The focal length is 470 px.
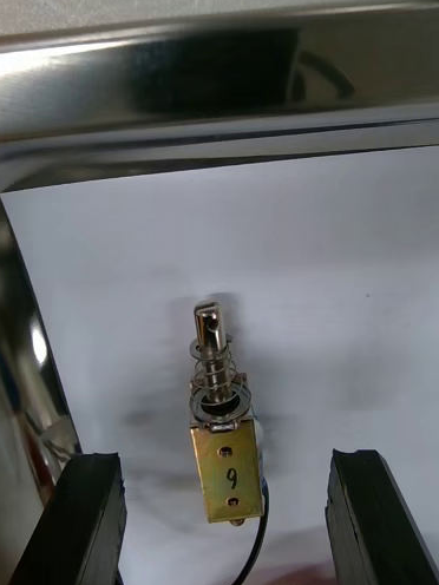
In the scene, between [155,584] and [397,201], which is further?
[155,584]

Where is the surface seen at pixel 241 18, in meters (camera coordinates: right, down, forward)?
(0.002, -0.031, 0.050)

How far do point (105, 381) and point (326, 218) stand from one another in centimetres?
6.2

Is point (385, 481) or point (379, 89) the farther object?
point (385, 481)

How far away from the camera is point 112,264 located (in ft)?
0.314

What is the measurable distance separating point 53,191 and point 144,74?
0.138 feet

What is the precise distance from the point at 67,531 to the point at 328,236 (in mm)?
73

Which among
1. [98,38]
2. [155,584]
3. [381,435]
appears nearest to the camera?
[98,38]

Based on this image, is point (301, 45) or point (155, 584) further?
point (155, 584)

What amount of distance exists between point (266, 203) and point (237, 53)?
0.041 m

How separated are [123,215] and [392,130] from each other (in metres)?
0.054

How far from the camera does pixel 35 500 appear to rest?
0.114 m

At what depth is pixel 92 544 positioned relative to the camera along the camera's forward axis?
83 mm

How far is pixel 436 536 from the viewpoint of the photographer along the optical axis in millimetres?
141

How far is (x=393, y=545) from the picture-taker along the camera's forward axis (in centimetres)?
7.9

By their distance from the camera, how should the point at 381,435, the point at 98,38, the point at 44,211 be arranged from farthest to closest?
the point at 381,435 → the point at 44,211 → the point at 98,38

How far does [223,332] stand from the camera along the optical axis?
98 millimetres

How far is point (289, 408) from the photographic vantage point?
4.56 inches

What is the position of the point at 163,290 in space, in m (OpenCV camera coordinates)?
(-0.012, -0.001, 0.099)

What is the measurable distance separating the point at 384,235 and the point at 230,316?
0.037 meters

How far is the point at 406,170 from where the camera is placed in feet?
0.290

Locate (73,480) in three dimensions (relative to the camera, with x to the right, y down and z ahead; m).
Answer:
(-0.029, 0.037, 0.096)

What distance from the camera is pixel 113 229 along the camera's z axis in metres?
0.092
